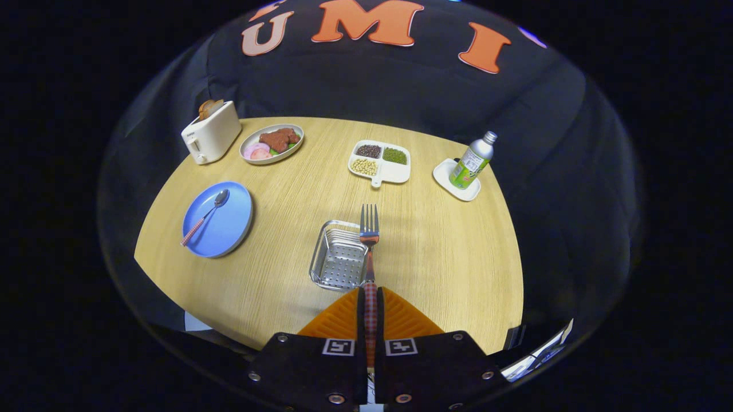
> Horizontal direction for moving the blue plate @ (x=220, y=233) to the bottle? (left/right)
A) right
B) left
A
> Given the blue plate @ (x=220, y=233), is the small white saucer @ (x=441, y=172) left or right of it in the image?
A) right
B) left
A
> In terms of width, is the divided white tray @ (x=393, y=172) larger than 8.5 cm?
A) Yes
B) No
A
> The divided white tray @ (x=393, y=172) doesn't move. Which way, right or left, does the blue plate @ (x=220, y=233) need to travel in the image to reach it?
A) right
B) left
A
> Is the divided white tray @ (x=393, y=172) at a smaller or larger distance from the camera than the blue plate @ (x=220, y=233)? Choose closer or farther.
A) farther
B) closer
A
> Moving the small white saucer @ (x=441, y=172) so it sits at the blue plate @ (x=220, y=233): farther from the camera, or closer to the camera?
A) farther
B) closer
B
